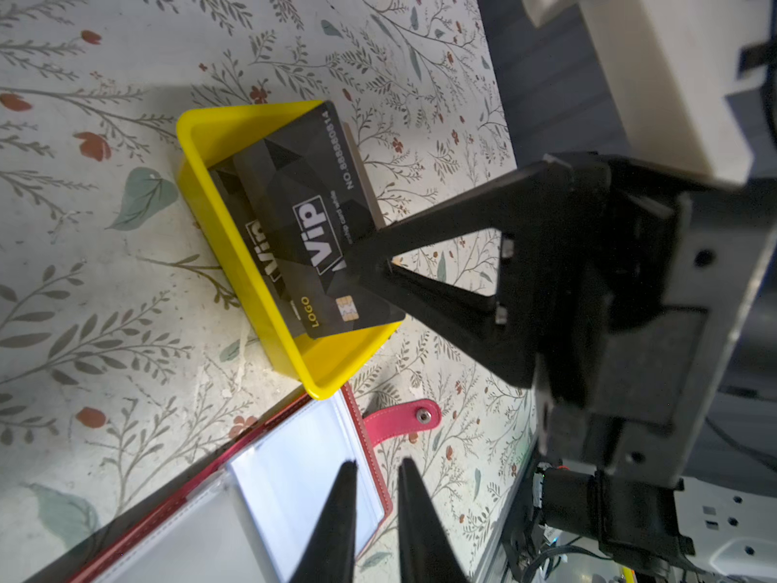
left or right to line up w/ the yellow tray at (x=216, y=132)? Left.
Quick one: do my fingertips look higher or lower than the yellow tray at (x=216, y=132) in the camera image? Lower.
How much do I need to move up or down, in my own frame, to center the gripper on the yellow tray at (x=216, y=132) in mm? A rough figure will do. Up 82 mm.
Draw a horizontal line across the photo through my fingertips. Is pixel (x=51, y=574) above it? No.
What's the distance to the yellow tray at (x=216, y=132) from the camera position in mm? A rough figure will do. About 143 mm.
